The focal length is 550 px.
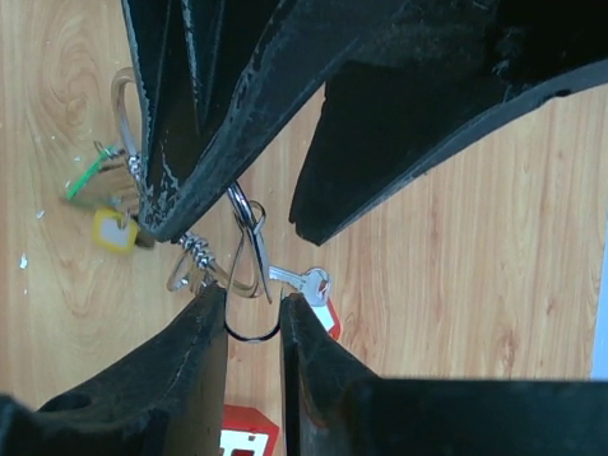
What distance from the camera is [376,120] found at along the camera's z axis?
0.15 metres

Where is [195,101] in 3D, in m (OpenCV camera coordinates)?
(-0.023, -0.027, 0.114)

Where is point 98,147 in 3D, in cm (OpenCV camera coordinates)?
(-11.1, -4.4, 29.1)

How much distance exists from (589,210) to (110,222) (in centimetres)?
48.3

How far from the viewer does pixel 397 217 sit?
0.42 metres

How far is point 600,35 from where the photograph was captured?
0.371 feet

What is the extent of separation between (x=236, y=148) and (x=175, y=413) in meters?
0.06

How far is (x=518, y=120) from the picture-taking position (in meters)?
0.49

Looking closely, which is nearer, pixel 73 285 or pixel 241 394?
pixel 73 285

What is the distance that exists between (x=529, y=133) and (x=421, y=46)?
39.9cm

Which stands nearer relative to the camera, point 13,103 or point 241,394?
point 13,103

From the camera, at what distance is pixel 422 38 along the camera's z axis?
0.14m

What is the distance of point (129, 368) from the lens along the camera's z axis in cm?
9.1

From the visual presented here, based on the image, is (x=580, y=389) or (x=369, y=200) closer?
(x=580, y=389)

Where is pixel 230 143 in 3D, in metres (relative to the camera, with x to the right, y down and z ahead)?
(-0.015, -0.017, 0.109)

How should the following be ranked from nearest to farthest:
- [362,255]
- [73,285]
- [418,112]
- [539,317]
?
[418,112], [73,285], [362,255], [539,317]

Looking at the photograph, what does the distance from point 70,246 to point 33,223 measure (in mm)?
23

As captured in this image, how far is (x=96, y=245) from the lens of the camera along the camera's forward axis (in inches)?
11.68

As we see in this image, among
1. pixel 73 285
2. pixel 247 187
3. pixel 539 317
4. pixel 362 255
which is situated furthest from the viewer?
pixel 539 317

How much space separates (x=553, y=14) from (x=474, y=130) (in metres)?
0.03

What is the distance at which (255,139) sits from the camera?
10.9 centimetres

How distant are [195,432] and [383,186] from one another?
8.9 centimetres

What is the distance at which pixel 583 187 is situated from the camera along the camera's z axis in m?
0.56
